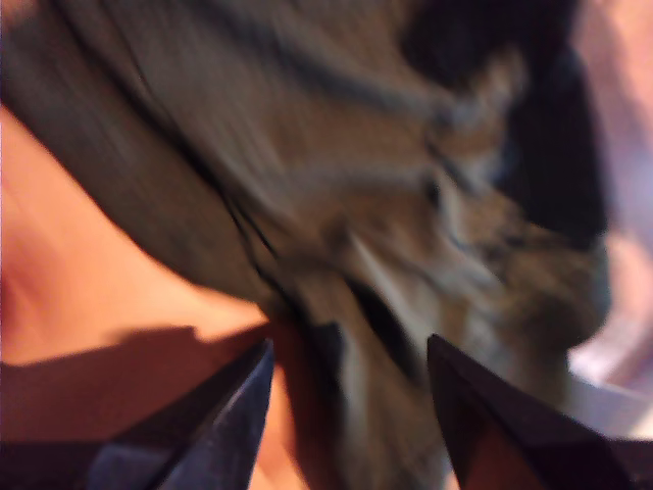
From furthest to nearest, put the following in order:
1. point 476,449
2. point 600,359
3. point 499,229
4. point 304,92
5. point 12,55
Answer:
1. point 600,359
2. point 499,229
3. point 304,92
4. point 12,55
5. point 476,449

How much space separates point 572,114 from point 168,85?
19.7cm

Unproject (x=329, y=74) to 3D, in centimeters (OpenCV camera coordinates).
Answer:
(-0.3, -6.8, 17.5)

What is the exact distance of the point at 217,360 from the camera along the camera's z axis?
0.549 feet

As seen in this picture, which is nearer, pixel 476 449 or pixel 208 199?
pixel 476 449

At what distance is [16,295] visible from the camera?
0.454ft

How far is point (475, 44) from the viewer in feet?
0.672

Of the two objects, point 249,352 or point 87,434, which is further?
point 87,434

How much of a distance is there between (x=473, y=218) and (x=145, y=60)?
148 millimetres

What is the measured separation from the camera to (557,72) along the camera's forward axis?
0.231 meters

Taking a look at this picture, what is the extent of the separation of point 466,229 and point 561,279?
0.268 ft

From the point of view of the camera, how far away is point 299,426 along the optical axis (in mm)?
186

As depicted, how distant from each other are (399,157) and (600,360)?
192mm

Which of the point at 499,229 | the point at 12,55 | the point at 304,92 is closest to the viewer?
the point at 12,55

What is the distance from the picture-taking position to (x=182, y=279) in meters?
0.159

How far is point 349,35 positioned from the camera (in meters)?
0.176

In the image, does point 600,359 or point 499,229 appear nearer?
point 499,229

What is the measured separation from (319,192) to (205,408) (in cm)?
10.5

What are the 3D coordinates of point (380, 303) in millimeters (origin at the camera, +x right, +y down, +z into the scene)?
(17, 20, 185)

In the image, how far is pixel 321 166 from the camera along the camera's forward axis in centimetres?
17.8

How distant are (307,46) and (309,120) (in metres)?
0.026

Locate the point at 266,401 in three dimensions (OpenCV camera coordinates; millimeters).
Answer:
(-19, 39, 121)

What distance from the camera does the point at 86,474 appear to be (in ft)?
0.177
